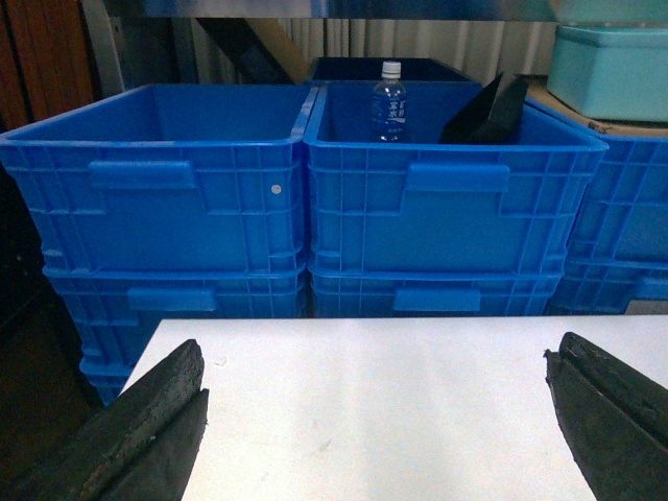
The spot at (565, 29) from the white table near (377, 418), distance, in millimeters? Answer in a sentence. The segment joining the spot at (565, 29) and the white table near (377, 418) has a length of 608 mm.
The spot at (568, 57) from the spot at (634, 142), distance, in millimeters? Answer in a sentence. The segment joining the spot at (568, 57) and the spot at (634, 142) has a length of 220 mm.
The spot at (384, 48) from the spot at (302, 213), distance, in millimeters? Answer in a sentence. The segment joining the spot at (384, 48) and the spot at (302, 213) has a length of 1560 mm.
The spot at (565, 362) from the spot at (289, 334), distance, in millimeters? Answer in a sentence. The segment joining the spot at (565, 362) and the spot at (289, 334) has a length of 409 mm.
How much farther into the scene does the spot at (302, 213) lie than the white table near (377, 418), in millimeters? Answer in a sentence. The depth offset of the spot at (302, 213) relative to the white table near (377, 418) is 91 mm.
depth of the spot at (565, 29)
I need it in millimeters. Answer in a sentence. The camera sees the spot at (565, 29) at a depth of 613 mm.
